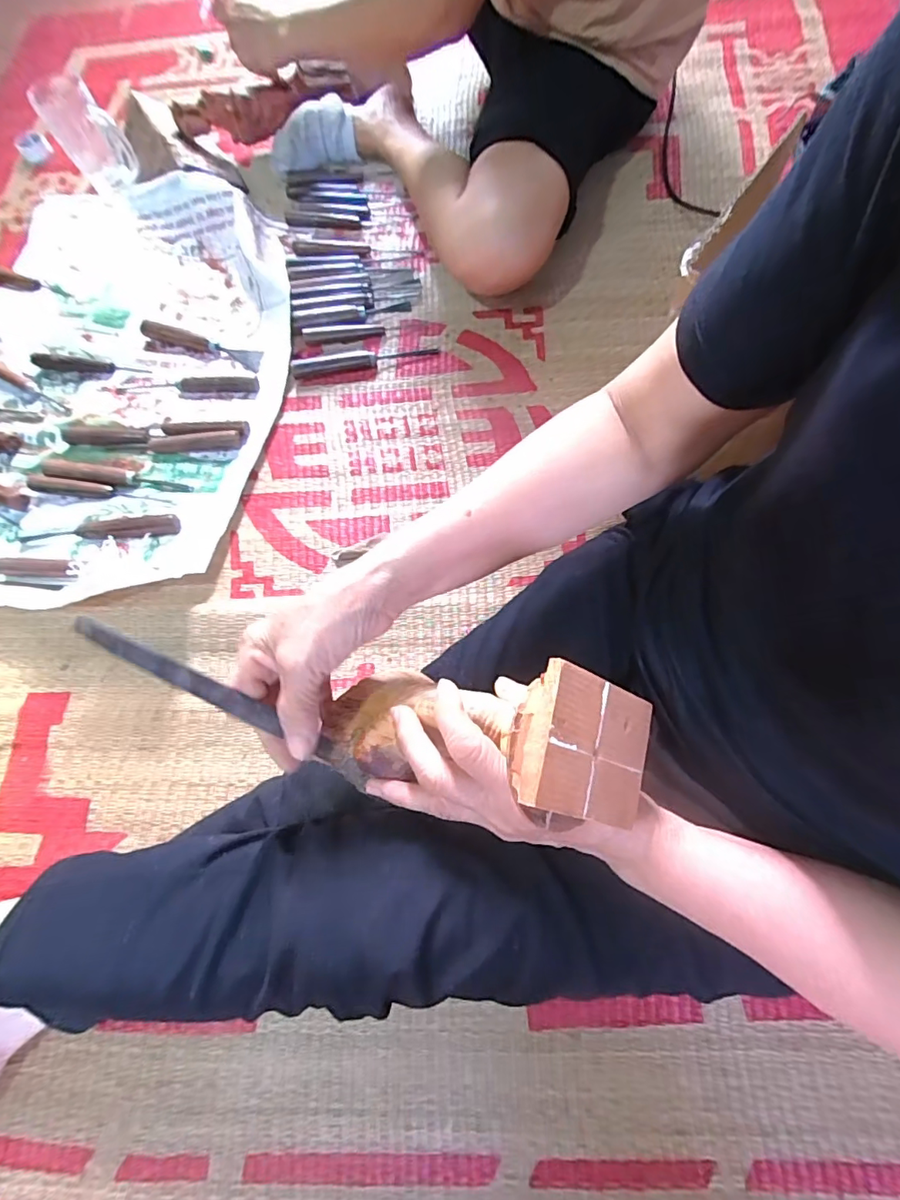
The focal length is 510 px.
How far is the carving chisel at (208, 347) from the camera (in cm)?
67.7
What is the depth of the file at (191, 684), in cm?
30.0
